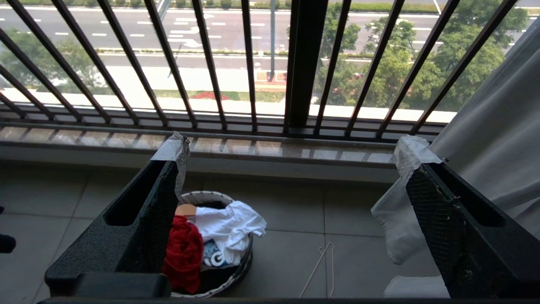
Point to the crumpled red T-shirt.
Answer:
(182, 253)

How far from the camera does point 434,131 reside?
107.2 centimetres

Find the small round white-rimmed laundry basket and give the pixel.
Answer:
(242, 270)

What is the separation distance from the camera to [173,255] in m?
0.778
